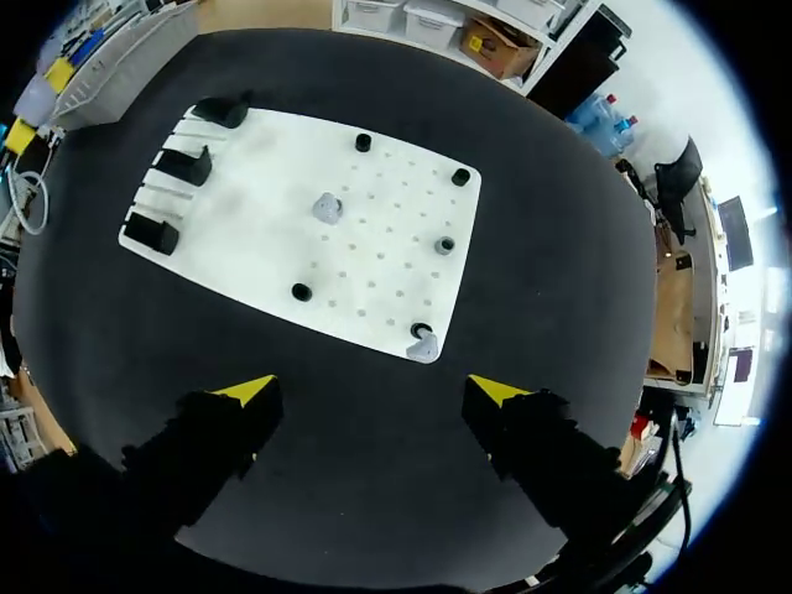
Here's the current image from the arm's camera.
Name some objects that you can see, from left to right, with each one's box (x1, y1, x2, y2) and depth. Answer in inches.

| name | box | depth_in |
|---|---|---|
| white perforated board | [119, 108, 481, 359] | 6.9 |
| black plastic bracket | [153, 145, 212, 187] | 5.5 |
| black plastic bracket | [193, 90, 252, 129] | 5.8 |
| gray plastic part | [312, 192, 343, 225] | 5.6 |
| gray plastic part | [406, 329, 439, 364] | 5.4 |
| gray plastic part | [434, 236, 455, 256] | 6.9 |

